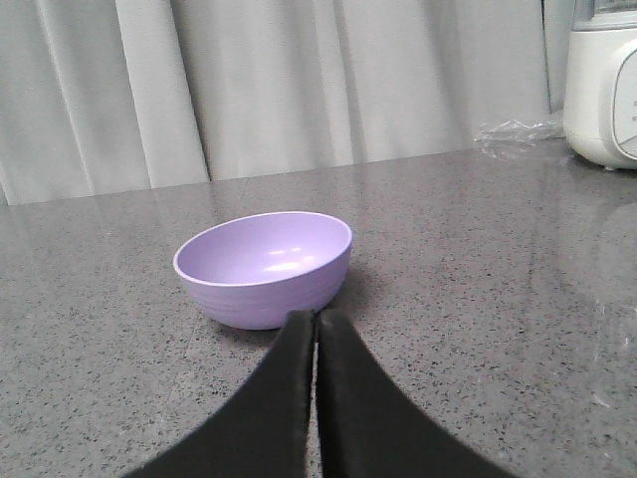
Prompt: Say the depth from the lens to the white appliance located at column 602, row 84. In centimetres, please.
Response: Looks like 56.1 cm.

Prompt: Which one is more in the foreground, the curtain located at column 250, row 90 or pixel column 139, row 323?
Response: pixel column 139, row 323

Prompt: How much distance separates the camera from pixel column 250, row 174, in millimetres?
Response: The camera is 819 mm from pixel column 250, row 174.

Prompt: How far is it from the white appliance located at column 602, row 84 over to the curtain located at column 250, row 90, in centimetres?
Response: approx 47.8 cm

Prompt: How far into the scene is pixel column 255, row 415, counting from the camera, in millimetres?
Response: Close to 74 mm.

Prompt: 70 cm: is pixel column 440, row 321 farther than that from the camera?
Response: No

